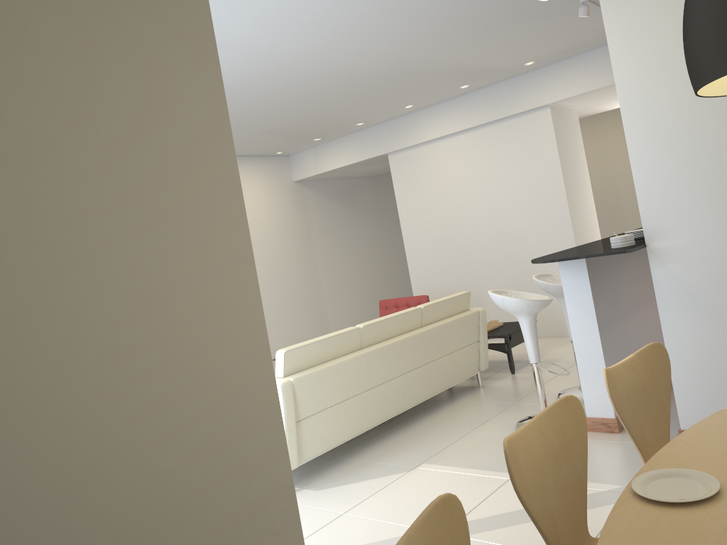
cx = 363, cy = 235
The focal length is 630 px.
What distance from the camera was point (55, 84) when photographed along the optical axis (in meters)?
1.63

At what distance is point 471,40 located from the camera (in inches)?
228

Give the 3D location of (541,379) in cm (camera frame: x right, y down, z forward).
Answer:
(127, 103, 450)

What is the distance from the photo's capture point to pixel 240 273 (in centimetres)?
198

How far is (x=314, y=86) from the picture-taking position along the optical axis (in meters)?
6.38

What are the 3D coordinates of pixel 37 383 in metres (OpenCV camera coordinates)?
(-0.77, 0.35, 1.49)

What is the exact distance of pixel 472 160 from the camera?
815cm

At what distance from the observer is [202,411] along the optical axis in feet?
5.94

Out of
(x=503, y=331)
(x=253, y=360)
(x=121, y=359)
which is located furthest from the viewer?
(x=503, y=331)

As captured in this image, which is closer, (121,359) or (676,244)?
(121,359)

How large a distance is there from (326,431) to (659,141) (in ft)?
9.22

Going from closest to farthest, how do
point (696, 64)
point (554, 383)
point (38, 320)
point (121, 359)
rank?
point (696, 64)
point (38, 320)
point (121, 359)
point (554, 383)

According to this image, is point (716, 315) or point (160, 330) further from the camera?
point (716, 315)

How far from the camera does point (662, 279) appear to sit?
12.1 feet

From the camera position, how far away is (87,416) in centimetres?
157

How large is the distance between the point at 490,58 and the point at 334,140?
3.53 meters

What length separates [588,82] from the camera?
22.9ft

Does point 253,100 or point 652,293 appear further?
point 253,100

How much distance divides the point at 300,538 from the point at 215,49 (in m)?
1.60

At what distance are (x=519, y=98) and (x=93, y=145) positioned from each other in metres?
6.56

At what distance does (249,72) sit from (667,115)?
3451mm

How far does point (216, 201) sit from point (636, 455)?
3042mm

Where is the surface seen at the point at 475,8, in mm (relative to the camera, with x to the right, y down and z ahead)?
(882, -1794, 4960)
